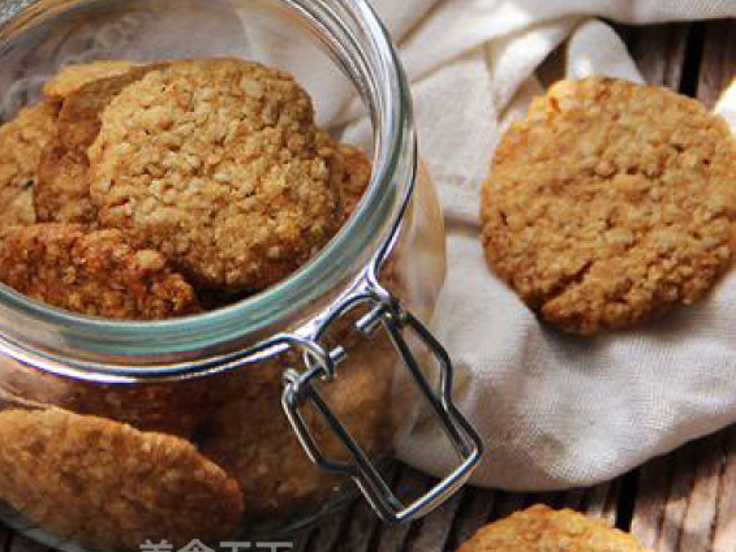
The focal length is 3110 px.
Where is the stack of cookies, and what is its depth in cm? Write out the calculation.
Pixel: (147, 254)
Edge pixels: (100, 544), (194, 63)
Apparent size = sqrt((194 - 100)**2 + (544 - 63)**2) = 490 px
Physical size ~ 10.3 cm
Distance from the camera = focal length * physical size / apparent size = 3110 * 10.3 / 490 = 65.4 cm
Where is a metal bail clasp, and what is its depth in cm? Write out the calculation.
Pixel: (433, 396)
Edge pixels: (339, 302), (424, 512)
Apparent size = sqrt((424 - 339)**2 + (512 - 302)**2) = 227 px
Physical size ~ 4.5 cm
Distance from the camera = focal length * physical size / apparent size = 3110 * 4.5 / 227 = 61.7 cm
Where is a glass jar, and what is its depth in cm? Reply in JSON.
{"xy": [194, 375], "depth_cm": 61.9}
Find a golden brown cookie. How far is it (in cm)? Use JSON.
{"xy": [100, 478], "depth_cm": 63.4}
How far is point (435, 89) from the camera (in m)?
0.752
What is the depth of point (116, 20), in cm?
73.5
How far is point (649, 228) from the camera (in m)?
0.713
